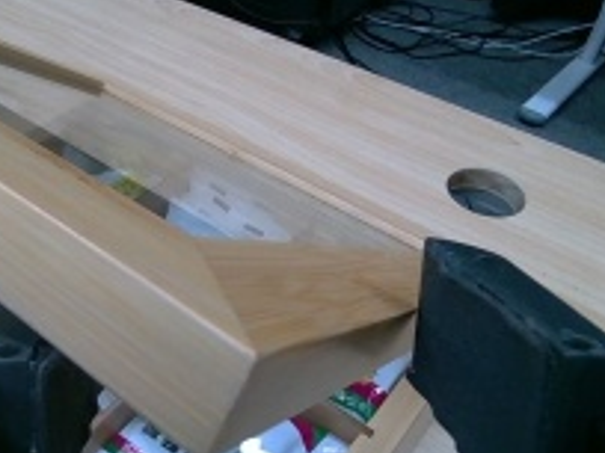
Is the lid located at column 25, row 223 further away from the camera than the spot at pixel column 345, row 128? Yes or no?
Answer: no
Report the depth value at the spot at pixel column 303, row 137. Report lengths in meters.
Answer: 0.467 meters
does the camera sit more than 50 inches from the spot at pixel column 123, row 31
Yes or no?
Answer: no
